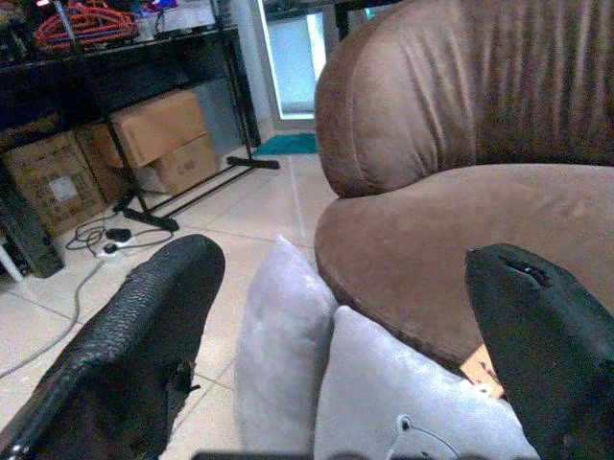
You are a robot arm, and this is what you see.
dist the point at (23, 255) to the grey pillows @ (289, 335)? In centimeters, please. About 133.1 cm apart.
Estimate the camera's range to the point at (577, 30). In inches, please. Looks like 26.4 in.
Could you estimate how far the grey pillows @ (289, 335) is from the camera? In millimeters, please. About 532 mm.
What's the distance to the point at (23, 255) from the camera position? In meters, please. Somewhere near 1.395 m.
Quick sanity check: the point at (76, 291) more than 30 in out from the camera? yes
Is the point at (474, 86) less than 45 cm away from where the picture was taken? no
